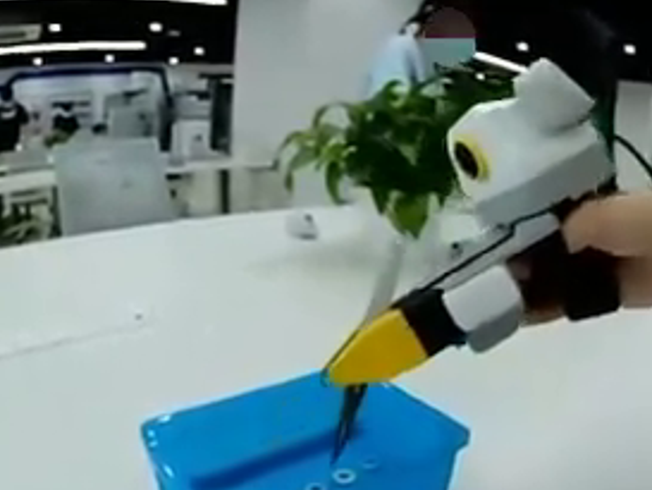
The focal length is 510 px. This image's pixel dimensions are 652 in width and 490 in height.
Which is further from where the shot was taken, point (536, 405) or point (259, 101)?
point (259, 101)

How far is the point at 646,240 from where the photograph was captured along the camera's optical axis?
21.1 cm

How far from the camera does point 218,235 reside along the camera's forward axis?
1.053 meters

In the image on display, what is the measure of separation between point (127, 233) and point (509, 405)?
91.5 cm

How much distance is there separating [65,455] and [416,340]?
0.903 feet

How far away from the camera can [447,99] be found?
30.59 inches

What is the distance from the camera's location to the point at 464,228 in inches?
48.30

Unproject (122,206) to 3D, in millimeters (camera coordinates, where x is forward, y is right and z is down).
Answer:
(1734, -738, -151)

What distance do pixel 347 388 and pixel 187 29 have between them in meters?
5.476

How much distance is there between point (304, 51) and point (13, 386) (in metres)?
2.882

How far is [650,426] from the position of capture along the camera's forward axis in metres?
0.360

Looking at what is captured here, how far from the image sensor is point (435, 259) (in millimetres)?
867

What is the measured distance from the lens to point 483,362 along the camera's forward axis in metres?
0.495

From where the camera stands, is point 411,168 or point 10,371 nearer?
point 10,371

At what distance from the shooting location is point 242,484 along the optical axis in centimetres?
29.8

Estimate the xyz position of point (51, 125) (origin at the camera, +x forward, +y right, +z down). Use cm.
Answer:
(454.5, -281.5, -128.4)

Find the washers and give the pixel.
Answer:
(314, 488)

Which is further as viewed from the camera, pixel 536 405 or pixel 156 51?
pixel 156 51
